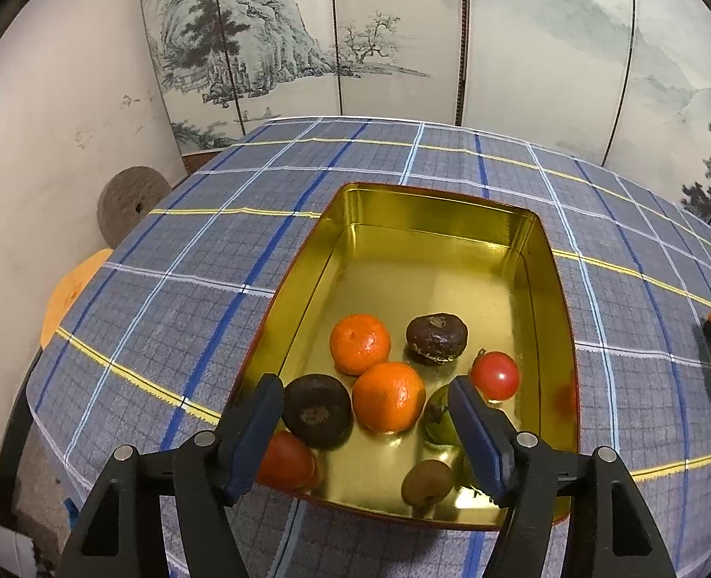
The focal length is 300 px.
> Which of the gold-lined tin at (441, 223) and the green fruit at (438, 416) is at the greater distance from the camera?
the gold-lined tin
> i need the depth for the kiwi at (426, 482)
4.8 inches
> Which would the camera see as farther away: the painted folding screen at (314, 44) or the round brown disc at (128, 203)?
the round brown disc
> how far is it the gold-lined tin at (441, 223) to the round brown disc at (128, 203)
59.5 inches
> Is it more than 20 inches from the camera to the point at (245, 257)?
no
